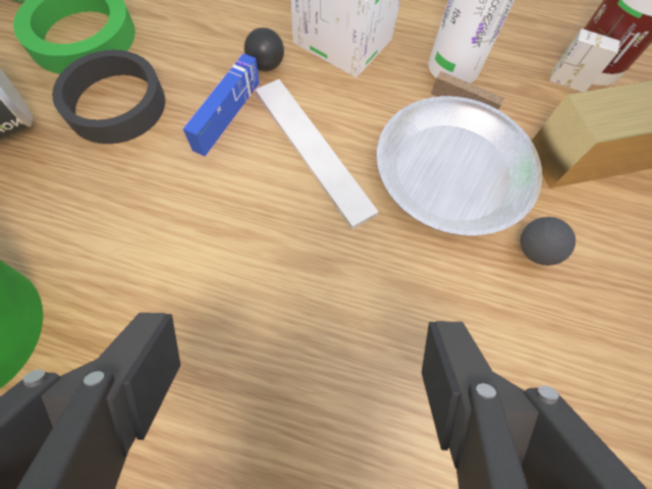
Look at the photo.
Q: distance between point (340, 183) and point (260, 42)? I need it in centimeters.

15.8 centimeters.

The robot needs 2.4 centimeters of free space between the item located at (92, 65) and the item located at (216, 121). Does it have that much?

Yes.

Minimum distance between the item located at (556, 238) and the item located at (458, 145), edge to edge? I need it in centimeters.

0.6 centimeters.

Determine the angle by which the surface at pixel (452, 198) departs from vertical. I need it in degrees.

90 degrees.

